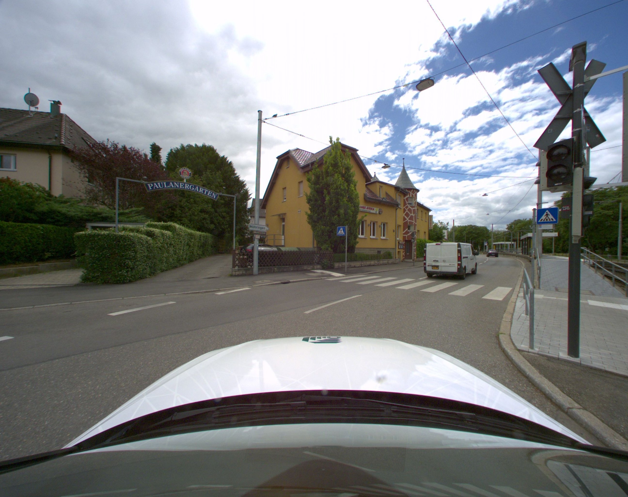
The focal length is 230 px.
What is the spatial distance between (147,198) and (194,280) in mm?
10175

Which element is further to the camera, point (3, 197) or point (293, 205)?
point (293, 205)

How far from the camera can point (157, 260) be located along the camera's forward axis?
1164 centimetres

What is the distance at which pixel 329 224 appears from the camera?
16503 millimetres

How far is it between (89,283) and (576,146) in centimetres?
1285

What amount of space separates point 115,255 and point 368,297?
9505mm

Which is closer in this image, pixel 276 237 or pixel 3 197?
pixel 3 197

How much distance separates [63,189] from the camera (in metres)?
15.9

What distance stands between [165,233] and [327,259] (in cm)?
963

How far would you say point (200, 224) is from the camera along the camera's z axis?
22.4 m

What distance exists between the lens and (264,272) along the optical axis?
42.6 feet

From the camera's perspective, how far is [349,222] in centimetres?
1685

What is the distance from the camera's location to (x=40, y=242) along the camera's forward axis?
1035 cm

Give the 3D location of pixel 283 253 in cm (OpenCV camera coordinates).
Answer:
(-205, 36, 1394)

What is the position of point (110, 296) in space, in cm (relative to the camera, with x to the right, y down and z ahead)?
(-645, 150, 728)

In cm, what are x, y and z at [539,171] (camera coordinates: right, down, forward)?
(331, -111, 351)

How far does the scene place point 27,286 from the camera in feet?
25.9

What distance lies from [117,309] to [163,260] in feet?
23.2

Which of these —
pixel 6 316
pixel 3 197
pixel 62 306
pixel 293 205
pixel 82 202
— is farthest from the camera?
pixel 293 205

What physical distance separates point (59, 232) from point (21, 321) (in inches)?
357

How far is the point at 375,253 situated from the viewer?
2218cm

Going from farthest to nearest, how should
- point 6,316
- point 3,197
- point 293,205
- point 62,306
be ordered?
1. point 293,205
2. point 3,197
3. point 62,306
4. point 6,316

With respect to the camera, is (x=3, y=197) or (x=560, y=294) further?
(x=3, y=197)
